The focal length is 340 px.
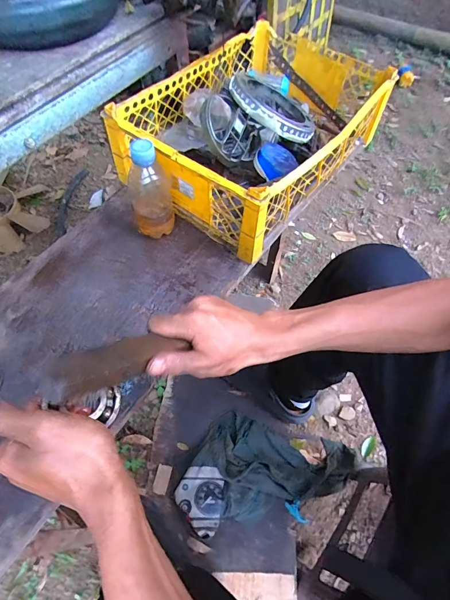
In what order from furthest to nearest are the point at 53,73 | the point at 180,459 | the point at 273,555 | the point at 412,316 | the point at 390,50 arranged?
the point at 390,50
the point at 180,459
the point at 273,555
the point at 53,73
the point at 412,316

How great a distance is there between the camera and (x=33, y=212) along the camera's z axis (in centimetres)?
111.2

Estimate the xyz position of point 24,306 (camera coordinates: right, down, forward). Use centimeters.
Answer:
(-29.1, 1.0, 49.6)

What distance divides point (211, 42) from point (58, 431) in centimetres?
120.7

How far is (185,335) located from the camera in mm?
323

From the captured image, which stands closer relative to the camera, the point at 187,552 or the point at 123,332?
the point at 123,332

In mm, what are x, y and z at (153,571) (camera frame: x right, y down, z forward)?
(-49, 185, 233)

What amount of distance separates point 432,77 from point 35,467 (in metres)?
1.768

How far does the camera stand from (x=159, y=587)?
0.753ft

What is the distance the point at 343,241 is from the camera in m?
1.092

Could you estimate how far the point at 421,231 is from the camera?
1.075 metres

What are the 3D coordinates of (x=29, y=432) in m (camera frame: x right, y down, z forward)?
(-0.135, 0.092, 0.237)

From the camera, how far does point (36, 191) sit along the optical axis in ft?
3.777

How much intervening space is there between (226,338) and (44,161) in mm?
1191

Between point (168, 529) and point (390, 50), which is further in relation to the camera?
point (390, 50)

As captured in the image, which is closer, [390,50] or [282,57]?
[282,57]

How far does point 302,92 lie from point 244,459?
790 mm

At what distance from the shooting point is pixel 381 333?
1.125ft

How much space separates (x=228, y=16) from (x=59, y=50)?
25.3 centimetres

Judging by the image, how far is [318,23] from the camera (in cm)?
119.8

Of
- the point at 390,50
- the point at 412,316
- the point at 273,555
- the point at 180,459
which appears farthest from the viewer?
the point at 390,50

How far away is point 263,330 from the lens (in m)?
0.347

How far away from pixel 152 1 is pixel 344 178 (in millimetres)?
835
